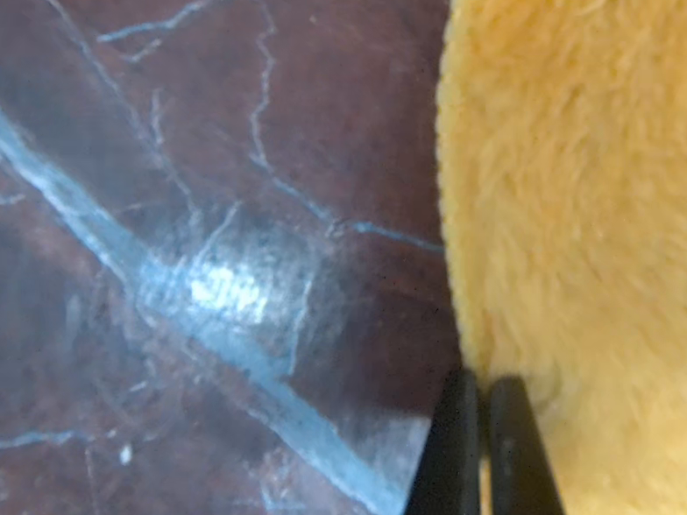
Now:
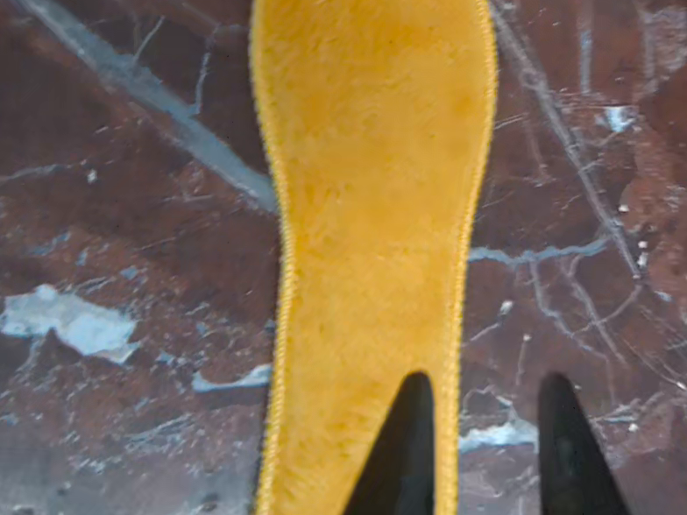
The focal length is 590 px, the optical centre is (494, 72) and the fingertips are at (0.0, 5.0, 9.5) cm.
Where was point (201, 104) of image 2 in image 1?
[297, 360]
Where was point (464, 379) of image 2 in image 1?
out of view
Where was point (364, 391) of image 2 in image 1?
out of view
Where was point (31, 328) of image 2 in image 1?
out of view
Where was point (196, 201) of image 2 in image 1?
[284, 509]
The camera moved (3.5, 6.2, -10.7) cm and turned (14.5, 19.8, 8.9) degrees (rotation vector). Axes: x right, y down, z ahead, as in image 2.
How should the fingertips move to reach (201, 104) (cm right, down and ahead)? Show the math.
Match in image 1: (297, 360)
Lens distortion: small
Without the rotation = (297, 360) rotated by (-14.5, -19.8, -8.9) degrees = (37, 738)
Disparity in y = 738 − 104 = 634 px
Pixels from centre = 738 − 72 = 666 px
Depth = (focal length × move down − pixels from centre × move ahead) / disparity = (590 × 6.2 − 666 × (-10.7)) / 634 = (3658 − (-7126.2)) / 634 = 10784.2 / 634 = 17.0 cm
Right of the camera = (x − centre x) × depth / focal length = (201 − 494) × 17.0 / 590 = -8.4 cm
Down from the camera = (y − centre y) × depth / focal length = (104 − 72) × 17.0 / 590 = 0.9 cm
From the fingertips = (right, down, depth) − fingertips = (-8.4, 0.9, 17.0) − (0.0, 5.0, 9.5) = (-8.4, -4.1, 7.5) cm
Would closing now pinch that exact spot? no
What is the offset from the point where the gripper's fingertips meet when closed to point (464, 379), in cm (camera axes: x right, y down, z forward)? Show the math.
Match in image 1: out of view, so can't triangulate
Estimated depth ≈ 19.5 cm
Right of the camera ≈ -1.0 cm
Down from the camera ≈ 9.5 cm
From the fingertips = (right, down, depth) − fingertips = (-1.0, 9.5, 19.5) − (0.0, 5.0, 9.5) = (-1.0, 4.5, 10.0) cm
Would closing now pinch that exact spot? no
